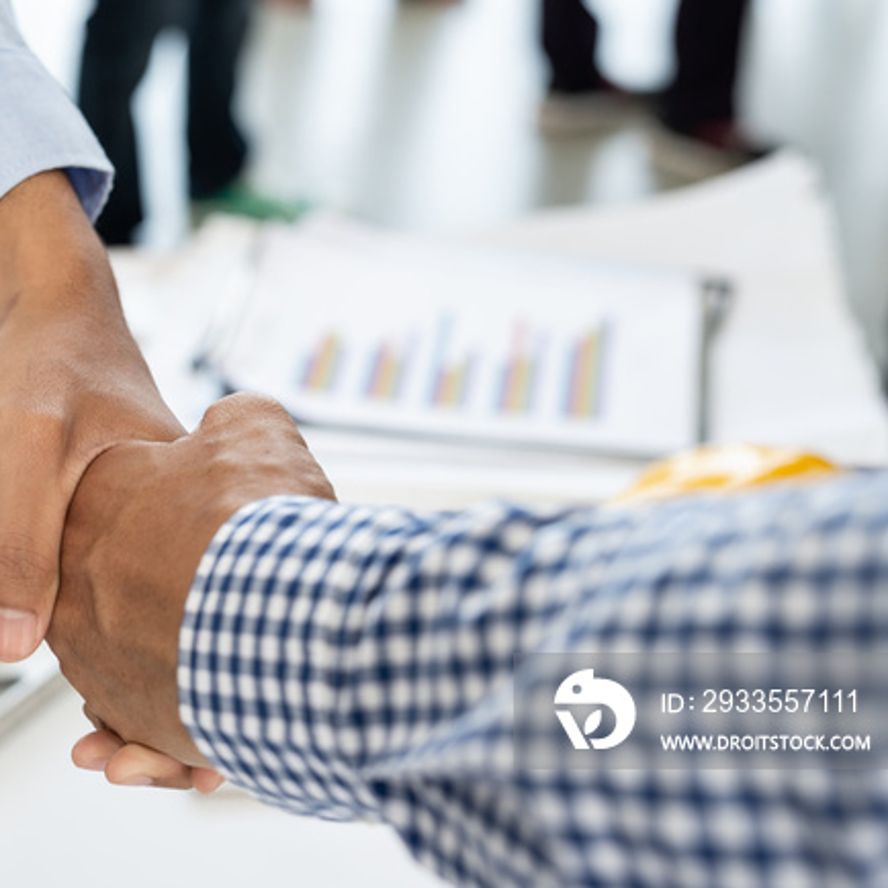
What's the real length of the clipboard near <469, 340>, longest dimension in meters? Answer in JSON.
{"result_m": 0.30}
